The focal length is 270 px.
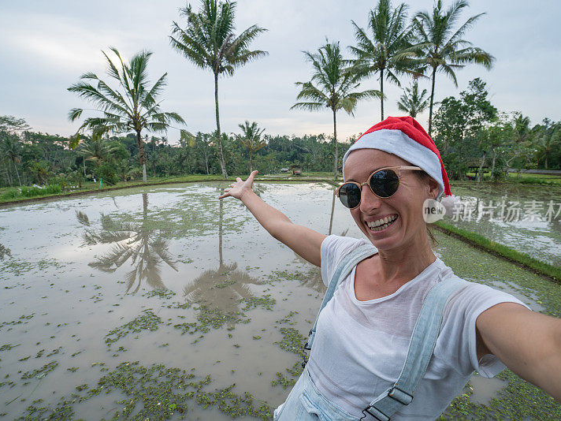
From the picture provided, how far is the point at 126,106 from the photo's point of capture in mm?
14798

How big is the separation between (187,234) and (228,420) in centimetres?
447

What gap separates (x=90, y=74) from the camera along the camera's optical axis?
1287 centimetres

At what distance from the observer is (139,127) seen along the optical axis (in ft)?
50.3

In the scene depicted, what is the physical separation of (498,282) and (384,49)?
1426cm

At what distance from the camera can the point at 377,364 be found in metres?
0.71

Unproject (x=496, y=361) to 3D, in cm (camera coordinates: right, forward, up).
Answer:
(51, 64, -35)

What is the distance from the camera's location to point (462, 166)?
1795 cm

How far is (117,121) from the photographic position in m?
14.6

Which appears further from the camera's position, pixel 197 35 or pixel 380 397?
pixel 197 35

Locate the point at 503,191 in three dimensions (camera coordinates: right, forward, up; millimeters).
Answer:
(10565, 12916, 913)

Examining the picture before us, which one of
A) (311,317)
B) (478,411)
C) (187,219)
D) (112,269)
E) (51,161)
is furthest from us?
(51,161)

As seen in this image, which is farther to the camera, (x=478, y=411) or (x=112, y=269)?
(x=112, y=269)

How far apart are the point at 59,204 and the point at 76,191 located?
334 cm

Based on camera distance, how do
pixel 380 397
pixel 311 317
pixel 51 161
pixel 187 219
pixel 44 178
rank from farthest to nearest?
pixel 51 161, pixel 44 178, pixel 187 219, pixel 311 317, pixel 380 397

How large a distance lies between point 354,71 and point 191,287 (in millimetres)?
15912

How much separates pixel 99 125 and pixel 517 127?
27.4 m

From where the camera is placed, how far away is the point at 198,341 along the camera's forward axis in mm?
2464

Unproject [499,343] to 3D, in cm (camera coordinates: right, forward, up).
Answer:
(44, 55, -27)

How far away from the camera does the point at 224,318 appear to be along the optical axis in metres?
2.82

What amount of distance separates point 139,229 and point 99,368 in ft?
15.0

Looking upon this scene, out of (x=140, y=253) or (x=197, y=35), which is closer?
(x=140, y=253)

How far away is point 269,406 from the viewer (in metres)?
1.81
